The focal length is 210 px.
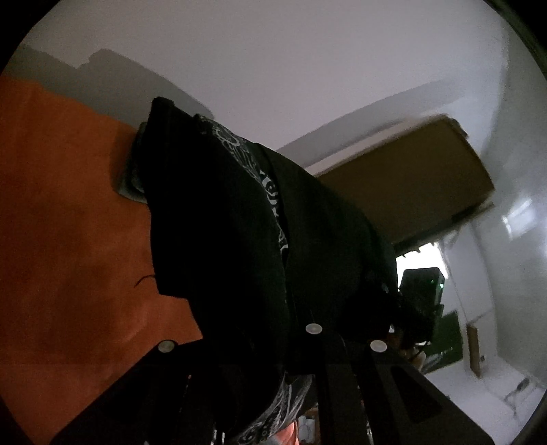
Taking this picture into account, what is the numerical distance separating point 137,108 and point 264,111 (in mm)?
491

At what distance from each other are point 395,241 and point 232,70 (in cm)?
102.5

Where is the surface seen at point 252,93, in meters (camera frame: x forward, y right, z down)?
(0.634, -0.061, -0.480)

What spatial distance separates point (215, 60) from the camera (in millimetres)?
482

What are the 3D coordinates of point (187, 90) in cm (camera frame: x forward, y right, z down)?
(56.3, -28.3, -47.3)

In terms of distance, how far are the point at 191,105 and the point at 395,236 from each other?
3.528ft

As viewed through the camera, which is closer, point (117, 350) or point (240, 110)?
point (117, 350)

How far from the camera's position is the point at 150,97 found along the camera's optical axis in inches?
21.47

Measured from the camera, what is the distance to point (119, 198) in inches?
17.08

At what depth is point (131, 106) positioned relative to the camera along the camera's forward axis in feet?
1.801

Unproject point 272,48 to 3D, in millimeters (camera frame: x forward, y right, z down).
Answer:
(468, 7, -555)

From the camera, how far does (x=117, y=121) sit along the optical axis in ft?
1.499

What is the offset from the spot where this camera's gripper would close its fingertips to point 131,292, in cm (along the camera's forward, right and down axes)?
(26.7, -32.3, 11.2)

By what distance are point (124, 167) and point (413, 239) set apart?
3.992 feet

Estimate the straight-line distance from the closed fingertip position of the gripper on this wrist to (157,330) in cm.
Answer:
46.2

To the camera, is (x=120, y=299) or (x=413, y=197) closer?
(x=120, y=299)

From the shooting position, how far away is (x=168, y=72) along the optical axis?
1.564 feet

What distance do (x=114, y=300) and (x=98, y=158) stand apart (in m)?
0.358

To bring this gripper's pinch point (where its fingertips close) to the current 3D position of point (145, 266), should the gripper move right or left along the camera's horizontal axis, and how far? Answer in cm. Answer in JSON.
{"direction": "left", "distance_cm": 30.7}

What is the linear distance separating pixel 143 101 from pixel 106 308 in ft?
2.214

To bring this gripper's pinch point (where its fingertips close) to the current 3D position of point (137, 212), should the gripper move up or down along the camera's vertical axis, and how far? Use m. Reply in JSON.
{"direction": "up", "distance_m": 0.078}

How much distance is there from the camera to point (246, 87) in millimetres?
602

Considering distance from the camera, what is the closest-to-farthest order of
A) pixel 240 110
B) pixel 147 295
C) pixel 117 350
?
pixel 117 350
pixel 147 295
pixel 240 110

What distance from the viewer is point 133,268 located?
421 mm

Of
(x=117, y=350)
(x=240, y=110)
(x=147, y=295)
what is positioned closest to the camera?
(x=117, y=350)

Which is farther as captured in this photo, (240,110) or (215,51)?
(240,110)

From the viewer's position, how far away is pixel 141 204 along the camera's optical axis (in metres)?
0.486
